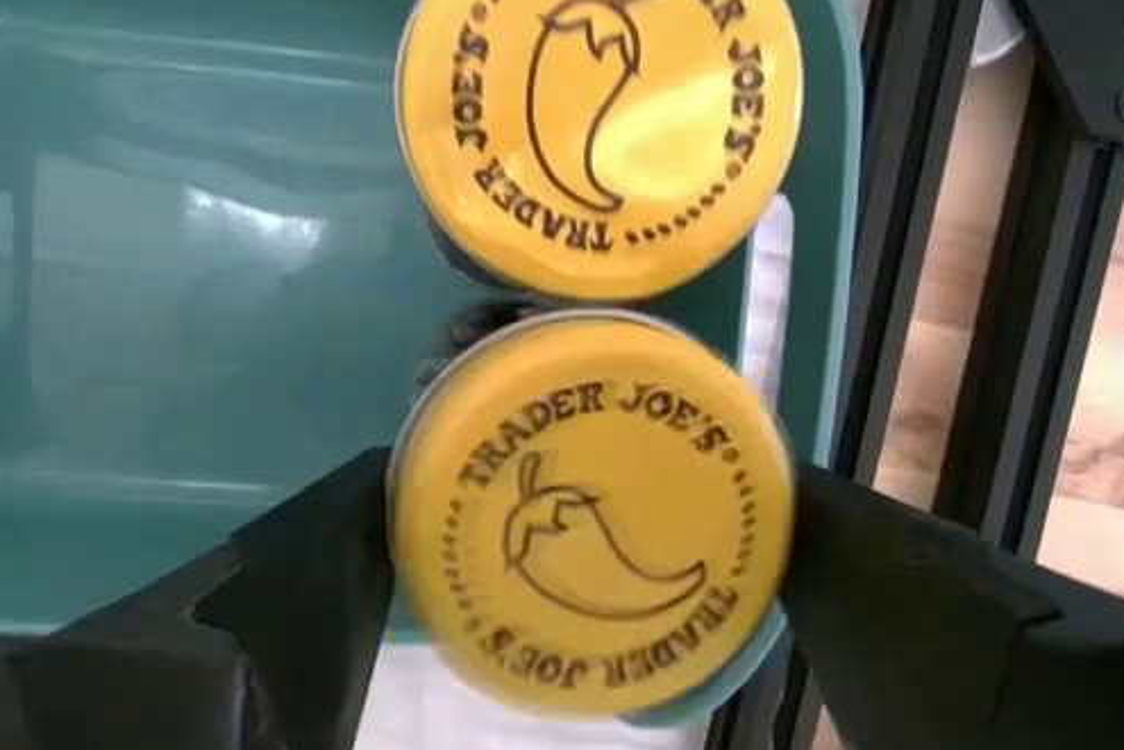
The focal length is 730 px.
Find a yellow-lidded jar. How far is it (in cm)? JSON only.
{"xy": [591, 510], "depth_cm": 8.6}
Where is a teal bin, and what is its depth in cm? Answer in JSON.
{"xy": [73, 282], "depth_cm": 17.7}
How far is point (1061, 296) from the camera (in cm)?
20.6
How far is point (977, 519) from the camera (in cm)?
20.7
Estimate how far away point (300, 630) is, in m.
0.068
